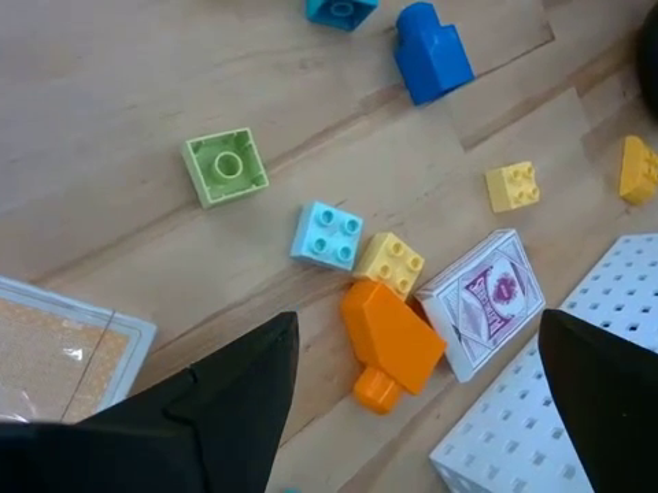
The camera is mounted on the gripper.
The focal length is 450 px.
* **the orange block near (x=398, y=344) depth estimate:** 0.254 metres.
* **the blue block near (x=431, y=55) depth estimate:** 0.276 metres.
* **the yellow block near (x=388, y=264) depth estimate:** 0.263 metres.
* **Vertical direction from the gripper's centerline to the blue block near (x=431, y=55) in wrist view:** Up.
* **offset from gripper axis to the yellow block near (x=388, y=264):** 0.007 metres left, 0.042 metres down.
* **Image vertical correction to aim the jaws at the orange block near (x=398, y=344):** Down.
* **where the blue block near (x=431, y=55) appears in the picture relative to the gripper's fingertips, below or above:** Above.
